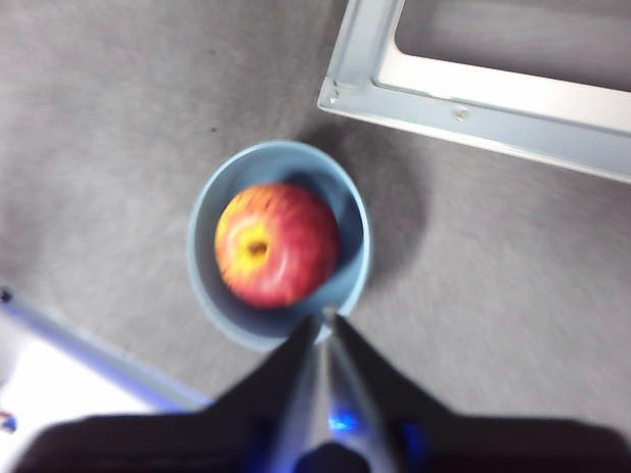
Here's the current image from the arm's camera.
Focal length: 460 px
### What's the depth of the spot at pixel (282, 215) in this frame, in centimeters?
Roughly 25.7 centimeters

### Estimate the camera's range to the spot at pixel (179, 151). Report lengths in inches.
Roughly 14.5 inches

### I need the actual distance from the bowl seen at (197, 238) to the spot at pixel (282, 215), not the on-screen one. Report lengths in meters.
Roughly 0.069 meters

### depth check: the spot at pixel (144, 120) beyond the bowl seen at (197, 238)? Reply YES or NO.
YES

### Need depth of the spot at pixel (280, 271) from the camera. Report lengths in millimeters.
Roughly 259 millimeters

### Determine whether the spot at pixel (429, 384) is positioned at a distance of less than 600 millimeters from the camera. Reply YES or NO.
YES

